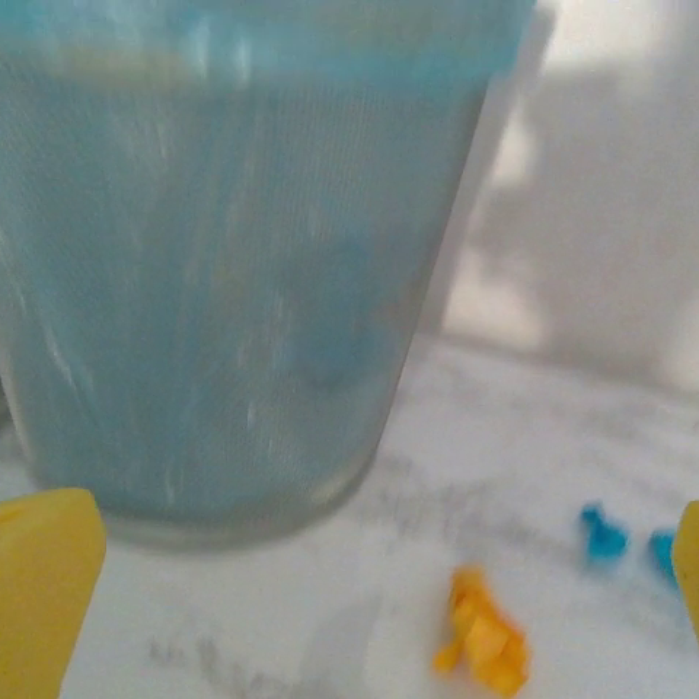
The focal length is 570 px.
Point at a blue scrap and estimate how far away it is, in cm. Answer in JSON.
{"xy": [607, 542], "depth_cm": 32.9}
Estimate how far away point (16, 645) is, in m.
0.077
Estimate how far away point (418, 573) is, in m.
0.299
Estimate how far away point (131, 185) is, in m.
0.172
